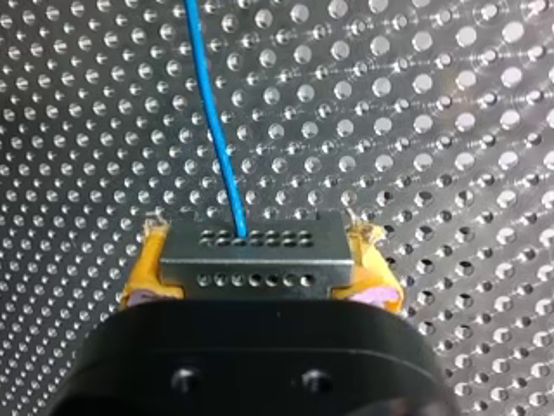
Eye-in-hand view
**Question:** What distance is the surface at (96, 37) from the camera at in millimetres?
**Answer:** The surface at (96, 37) sits about 325 mm away.

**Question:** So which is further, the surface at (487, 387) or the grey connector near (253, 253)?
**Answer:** The surface at (487, 387) is further away.

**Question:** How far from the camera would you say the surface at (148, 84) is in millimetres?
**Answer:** The depth is 321 mm.

